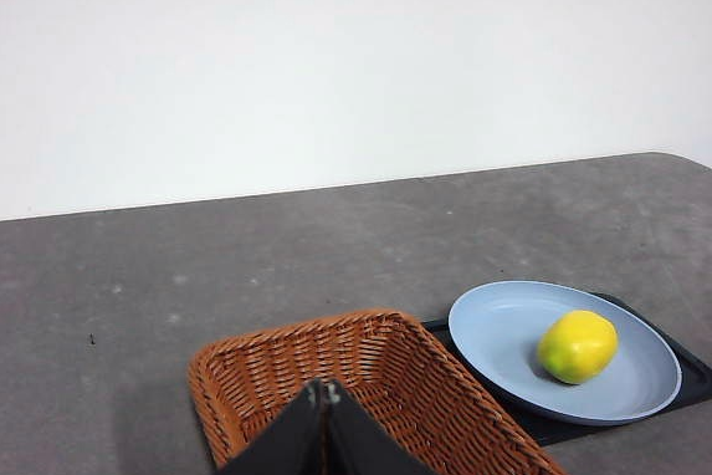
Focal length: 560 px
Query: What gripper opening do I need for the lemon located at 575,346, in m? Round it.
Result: Around 0.07 m across.
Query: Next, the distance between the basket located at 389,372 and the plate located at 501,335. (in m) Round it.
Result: About 0.14 m.
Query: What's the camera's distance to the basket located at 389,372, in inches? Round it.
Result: It's 19 in away.
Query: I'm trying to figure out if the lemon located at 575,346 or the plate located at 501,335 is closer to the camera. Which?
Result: The closer one is the lemon.
